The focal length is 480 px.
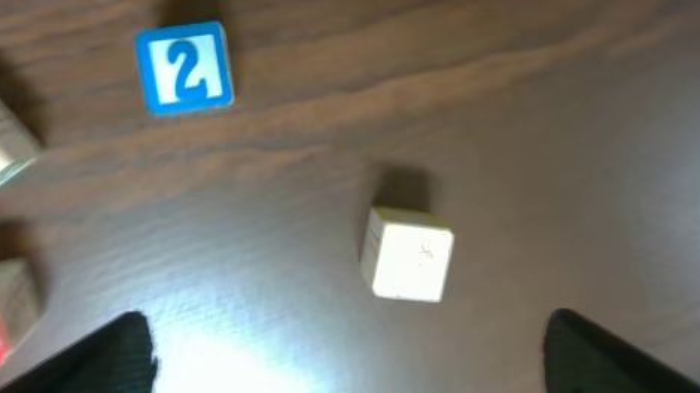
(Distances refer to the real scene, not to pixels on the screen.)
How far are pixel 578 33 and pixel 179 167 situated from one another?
192mm

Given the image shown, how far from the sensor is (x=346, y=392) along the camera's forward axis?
243 millimetres

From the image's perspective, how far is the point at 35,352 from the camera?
0.211 m

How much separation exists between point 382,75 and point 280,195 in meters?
0.070

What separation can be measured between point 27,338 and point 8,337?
0.109 ft

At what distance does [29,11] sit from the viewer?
7.11 inches

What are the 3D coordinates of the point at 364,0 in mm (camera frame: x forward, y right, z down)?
(203, 6, -84)

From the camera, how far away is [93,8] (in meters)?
0.184

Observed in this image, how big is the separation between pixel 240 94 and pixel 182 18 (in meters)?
0.038

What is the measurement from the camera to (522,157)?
23.2 centimetres

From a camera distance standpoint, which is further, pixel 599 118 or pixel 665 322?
pixel 665 322

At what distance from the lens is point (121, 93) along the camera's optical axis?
193mm

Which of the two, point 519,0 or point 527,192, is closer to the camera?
point 519,0

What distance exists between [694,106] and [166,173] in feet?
0.848

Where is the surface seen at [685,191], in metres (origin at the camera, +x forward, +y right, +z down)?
(0.254, 0.176, -0.003)

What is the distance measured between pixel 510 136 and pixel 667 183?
94 millimetres

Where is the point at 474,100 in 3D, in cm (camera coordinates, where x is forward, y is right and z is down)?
(22.2, 5.7, -4.4)

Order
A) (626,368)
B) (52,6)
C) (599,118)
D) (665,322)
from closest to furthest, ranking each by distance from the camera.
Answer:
(626,368), (52,6), (599,118), (665,322)

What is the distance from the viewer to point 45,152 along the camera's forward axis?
0.193 metres

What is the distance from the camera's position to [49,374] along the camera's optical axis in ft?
0.226

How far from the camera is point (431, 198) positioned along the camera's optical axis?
229 millimetres

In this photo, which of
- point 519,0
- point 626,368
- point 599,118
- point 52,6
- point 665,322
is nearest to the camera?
point 626,368

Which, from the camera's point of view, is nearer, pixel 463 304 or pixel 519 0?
pixel 519 0
